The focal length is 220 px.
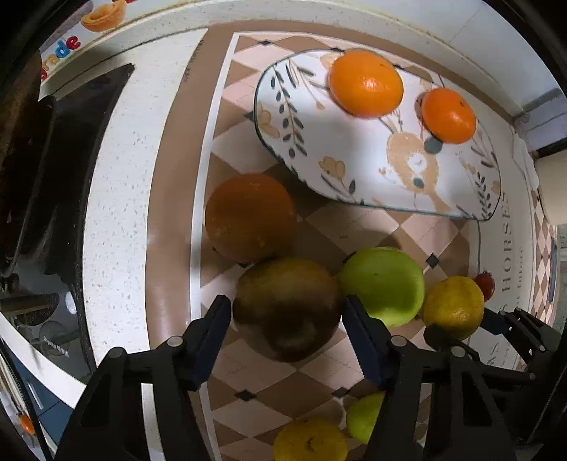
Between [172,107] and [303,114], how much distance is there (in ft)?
0.409

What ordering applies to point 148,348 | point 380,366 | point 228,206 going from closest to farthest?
point 380,366, point 228,206, point 148,348

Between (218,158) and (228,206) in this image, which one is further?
(218,158)

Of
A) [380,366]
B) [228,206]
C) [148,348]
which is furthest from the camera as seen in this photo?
[148,348]

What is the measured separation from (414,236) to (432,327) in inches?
3.15

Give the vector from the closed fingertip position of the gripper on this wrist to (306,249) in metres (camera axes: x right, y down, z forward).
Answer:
(0.016, -0.028, 0.029)

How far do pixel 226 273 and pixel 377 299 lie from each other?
4.14 inches

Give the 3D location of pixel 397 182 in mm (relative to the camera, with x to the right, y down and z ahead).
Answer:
(93, -49, 159)

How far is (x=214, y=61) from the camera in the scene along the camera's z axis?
0.538ft

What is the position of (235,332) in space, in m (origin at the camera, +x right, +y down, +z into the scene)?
(-0.038, 0.069, 0.153)

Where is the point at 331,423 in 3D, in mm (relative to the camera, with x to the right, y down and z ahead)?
(39, 153, 131)

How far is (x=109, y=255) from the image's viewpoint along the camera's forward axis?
0.148m

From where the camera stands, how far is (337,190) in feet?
0.467

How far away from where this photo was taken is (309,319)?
100mm

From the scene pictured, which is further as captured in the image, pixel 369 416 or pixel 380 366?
pixel 369 416

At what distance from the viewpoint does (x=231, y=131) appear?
0.161 metres

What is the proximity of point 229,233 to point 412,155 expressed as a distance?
172mm

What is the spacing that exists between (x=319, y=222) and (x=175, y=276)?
0.118 m

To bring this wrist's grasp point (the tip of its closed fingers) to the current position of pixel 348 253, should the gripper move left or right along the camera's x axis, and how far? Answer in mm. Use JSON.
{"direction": "right", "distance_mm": 49}

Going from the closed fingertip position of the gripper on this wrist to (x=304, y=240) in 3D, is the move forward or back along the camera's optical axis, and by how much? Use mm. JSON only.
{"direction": "forward", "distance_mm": 30}

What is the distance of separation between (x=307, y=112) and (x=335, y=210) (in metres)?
0.086

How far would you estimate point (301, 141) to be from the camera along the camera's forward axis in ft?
0.505

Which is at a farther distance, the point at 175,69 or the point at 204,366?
the point at 175,69

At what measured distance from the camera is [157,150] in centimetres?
15.6

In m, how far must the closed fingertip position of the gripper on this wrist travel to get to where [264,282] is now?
0.029

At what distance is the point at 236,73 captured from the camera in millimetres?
165

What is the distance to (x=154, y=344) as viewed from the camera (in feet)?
0.476
